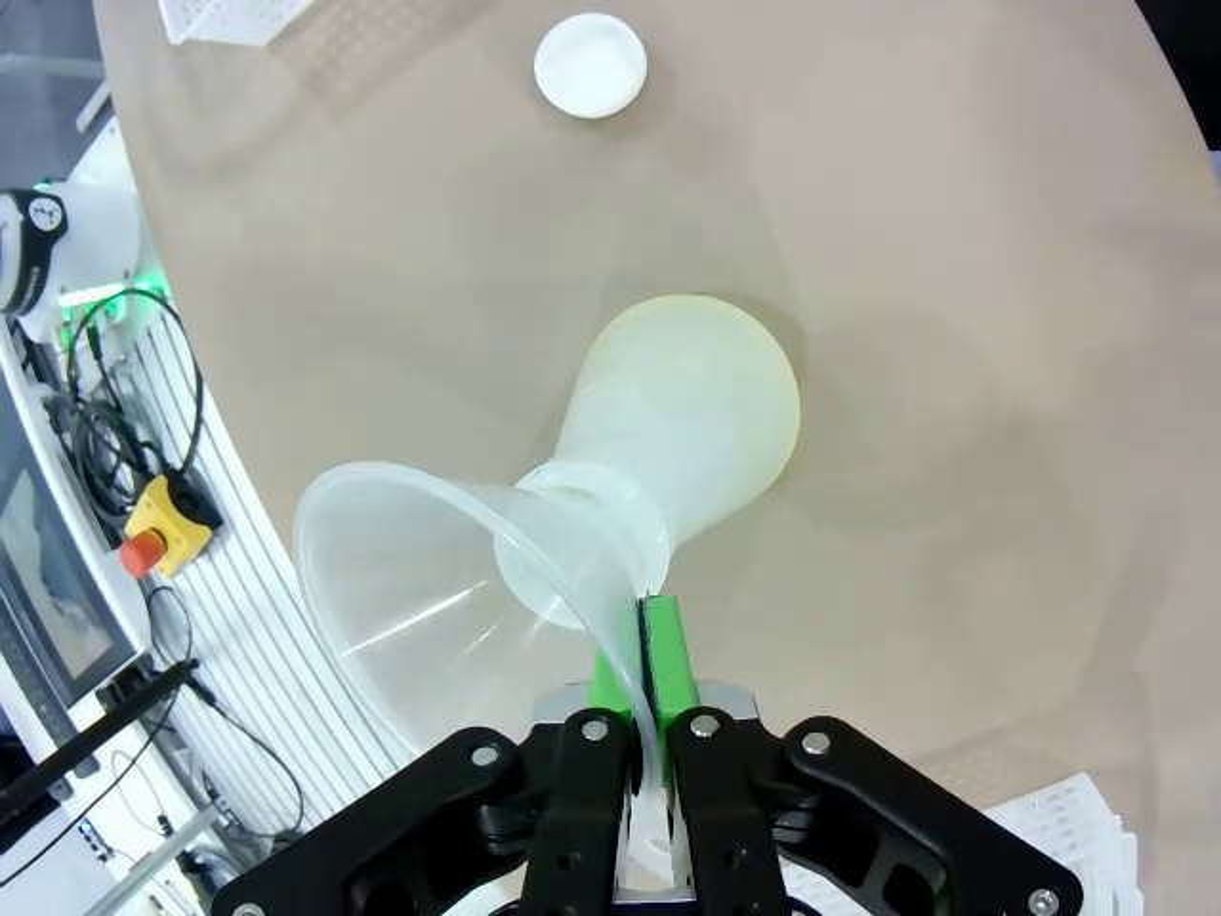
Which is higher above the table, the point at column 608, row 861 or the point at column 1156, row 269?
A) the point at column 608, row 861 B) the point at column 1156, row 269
A
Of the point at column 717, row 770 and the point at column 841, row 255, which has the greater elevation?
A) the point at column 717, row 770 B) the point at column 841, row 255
A
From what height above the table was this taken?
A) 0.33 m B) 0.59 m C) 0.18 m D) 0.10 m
A
